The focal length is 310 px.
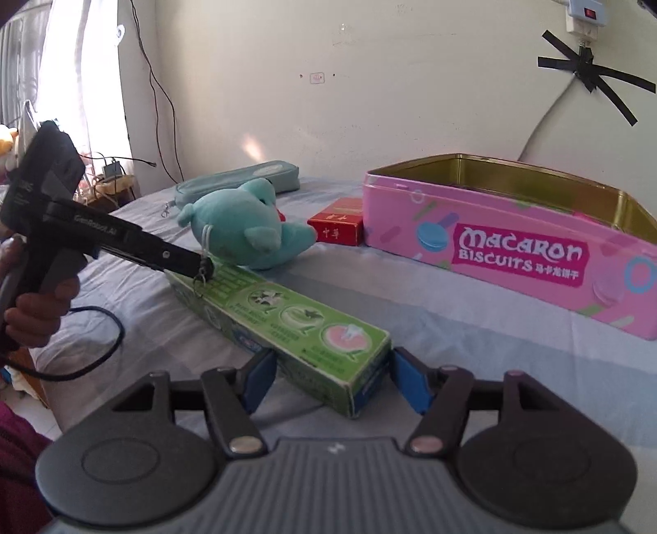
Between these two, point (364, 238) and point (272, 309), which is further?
point (364, 238)

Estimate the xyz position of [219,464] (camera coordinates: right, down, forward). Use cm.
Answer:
(-2.3, 3.6, 5.0)

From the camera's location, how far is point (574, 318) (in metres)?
0.175

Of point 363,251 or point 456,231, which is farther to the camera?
point 363,251

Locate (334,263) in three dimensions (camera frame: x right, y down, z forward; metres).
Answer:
(-0.001, -0.019, 0.267)

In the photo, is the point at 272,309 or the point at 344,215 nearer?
the point at 272,309

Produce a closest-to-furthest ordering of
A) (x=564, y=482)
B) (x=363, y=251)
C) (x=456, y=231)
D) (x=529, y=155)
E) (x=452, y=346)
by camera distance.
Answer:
(x=564, y=482), (x=452, y=346), (x=456, y=231), (x=363, y=251), (x=529, y=155)

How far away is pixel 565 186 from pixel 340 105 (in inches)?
16.16

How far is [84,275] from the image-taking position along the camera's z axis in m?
0.301

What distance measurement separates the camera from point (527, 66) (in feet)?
1.017

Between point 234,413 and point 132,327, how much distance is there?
0.664ft

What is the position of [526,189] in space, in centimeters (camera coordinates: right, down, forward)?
(29.5, -14.9, 39.6)

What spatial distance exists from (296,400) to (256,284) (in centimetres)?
7.7

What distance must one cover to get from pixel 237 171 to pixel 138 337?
1.215ft

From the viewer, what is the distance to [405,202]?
0.237m

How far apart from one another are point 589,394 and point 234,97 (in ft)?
2.592

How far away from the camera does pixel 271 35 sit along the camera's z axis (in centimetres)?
47.1

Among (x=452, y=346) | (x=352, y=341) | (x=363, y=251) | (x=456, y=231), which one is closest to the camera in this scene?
(x=352, y=341)

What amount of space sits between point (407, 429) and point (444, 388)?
0.064m

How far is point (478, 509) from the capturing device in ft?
0.122

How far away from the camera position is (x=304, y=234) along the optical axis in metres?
0.242

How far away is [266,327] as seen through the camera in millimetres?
142

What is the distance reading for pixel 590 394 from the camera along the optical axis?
123 millimetres
